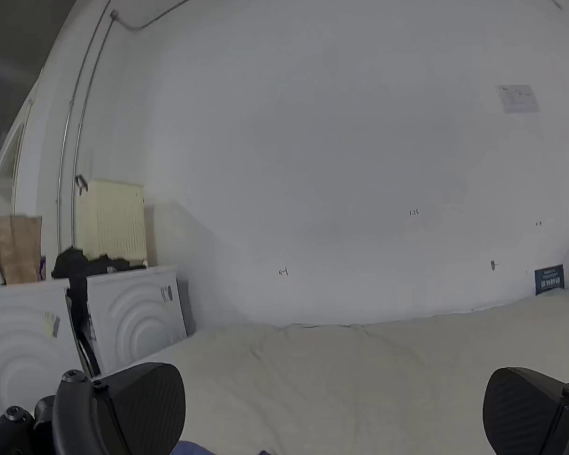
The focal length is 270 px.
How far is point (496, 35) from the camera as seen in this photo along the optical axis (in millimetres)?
898

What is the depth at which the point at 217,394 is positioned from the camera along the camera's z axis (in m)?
0.602

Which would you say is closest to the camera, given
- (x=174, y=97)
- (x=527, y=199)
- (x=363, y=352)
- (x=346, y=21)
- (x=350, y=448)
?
(x=350, y=448)

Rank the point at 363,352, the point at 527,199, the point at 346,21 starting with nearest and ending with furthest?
the point at 363,352 → the point at 527,199 → the point at 346,21

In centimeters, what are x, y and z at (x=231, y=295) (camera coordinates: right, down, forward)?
(-29.3, 36.4, 141.3)

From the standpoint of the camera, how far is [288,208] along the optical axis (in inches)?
51.32

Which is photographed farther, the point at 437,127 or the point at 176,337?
the point at 176,337

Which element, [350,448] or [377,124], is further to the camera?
[377,124]

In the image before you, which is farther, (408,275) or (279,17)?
(279,17)

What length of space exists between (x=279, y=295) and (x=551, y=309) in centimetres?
120.8

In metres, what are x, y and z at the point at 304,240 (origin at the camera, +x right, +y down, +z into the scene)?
(0.094, 0.063, 1.266)

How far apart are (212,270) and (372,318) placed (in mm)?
884

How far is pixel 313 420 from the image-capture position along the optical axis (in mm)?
450

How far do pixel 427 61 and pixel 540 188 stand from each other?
85.6cm

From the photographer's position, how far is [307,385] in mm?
606

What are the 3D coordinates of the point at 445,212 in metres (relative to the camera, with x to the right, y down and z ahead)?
(0.701, -0.070, 1.024)

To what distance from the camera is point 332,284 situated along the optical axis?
1201 millimetres

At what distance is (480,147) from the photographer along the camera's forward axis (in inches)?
37.97

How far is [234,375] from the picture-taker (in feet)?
2.336

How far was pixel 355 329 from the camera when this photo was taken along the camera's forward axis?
3.269 feet

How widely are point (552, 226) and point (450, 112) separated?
748 millimetres

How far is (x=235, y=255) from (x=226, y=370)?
0.723 metres

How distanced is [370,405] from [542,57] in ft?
6.090
